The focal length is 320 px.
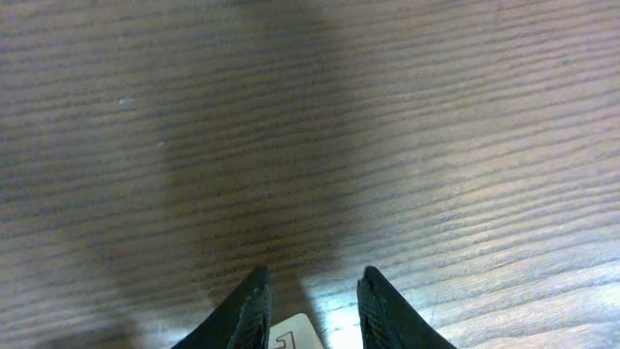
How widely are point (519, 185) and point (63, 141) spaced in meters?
0.165

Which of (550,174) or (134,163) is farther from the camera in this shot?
(550,174)

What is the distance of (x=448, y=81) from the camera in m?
0.119

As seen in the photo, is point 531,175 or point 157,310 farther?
point 531,175

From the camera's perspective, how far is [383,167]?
0.116m

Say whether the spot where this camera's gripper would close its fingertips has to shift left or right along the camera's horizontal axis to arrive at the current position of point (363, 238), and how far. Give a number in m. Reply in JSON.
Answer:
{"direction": "right", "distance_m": 0.020}

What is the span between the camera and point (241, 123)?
107 millimetres

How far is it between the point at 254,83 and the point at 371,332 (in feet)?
0.277

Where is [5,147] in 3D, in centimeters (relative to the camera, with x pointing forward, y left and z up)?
(9.6, 9.5, 0.8)

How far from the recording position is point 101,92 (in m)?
0.100

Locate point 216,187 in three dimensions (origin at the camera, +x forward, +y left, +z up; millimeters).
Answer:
(107, 32, -4)

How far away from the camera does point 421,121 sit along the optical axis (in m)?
0.117

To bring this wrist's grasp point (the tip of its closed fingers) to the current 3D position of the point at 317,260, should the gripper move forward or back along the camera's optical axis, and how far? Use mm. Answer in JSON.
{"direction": "forward", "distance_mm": 18}

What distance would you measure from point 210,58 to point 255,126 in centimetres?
2.7

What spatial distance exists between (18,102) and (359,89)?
4.32 inches

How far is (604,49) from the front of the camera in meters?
0.129

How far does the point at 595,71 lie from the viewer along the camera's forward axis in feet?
0.421

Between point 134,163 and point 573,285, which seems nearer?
point 134,163

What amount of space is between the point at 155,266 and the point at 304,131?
6.8cm

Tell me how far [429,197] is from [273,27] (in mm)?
83

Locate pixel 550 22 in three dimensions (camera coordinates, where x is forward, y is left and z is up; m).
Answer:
(0.124, -0.095, 0.061)

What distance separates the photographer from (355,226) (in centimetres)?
11.5

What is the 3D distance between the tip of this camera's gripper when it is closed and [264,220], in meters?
0.028

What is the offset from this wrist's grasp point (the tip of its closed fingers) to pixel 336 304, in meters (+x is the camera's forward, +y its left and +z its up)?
(0.019, -0.010, -0.014)

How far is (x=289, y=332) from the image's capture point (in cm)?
11.2
